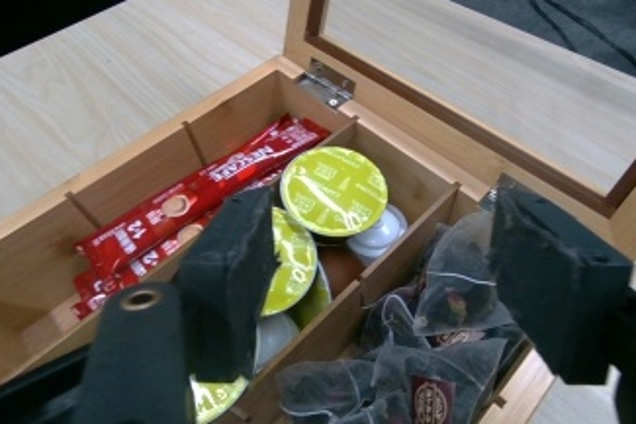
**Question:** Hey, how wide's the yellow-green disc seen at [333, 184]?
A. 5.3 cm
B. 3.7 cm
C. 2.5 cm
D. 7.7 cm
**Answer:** A.

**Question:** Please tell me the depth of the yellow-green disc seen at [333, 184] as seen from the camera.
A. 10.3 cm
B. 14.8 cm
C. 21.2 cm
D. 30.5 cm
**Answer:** C.

